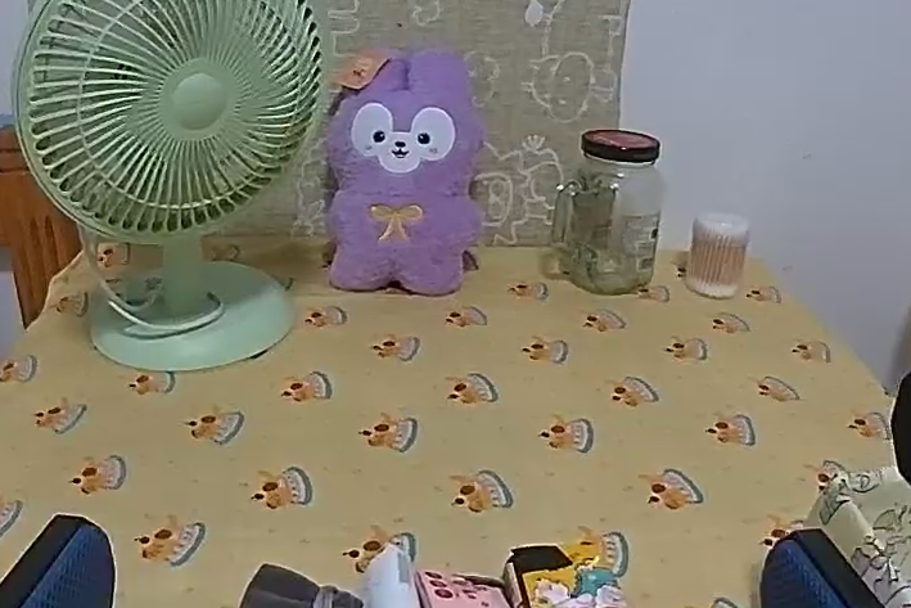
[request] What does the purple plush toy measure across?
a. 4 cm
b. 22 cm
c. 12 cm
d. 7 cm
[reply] c
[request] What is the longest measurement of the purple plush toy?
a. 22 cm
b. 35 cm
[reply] a
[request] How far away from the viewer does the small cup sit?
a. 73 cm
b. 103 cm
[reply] a
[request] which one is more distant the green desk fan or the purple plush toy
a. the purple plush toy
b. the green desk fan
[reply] a
